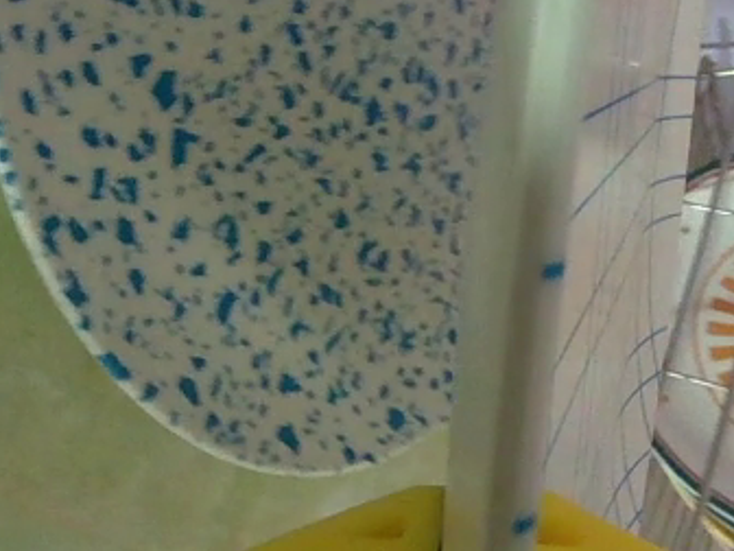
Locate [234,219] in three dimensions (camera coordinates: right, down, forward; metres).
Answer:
(-0.028, -0.012, 0.191)

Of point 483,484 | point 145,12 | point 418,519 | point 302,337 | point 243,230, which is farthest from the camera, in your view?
point 302,337

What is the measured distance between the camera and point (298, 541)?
0.079m

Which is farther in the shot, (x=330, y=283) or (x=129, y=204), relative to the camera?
(x=330, y=283)

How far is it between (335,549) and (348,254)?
0.149m

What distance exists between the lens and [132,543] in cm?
20.7

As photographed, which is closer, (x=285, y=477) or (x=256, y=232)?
(x=256, y=232)

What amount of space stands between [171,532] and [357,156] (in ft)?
0.333

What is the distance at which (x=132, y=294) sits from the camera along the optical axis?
171mm

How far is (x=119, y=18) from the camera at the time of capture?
0.519ft

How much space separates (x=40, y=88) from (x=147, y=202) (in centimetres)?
3.2

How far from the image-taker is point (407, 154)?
23.6cm

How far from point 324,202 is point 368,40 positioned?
43 millimetres

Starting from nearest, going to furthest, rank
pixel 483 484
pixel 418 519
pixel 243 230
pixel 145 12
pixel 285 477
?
pixel 483 484 → pixel 418 519 → pixel 145 12 → pixel 243 230 → pixel 285 477

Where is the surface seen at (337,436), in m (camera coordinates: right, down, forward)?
(-0.007, 0.041, 0.228)

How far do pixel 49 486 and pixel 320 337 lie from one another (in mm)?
69

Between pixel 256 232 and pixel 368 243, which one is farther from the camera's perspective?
pixel 368 243

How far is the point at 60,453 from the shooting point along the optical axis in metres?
0.187

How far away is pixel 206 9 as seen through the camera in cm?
17.3

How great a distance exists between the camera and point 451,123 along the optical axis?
250 millimetres

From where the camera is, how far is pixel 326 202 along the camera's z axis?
213mm

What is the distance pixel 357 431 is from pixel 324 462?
0.048 feet

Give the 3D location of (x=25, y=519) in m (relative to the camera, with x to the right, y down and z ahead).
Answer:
(-0.068, 0.049, 0.184)
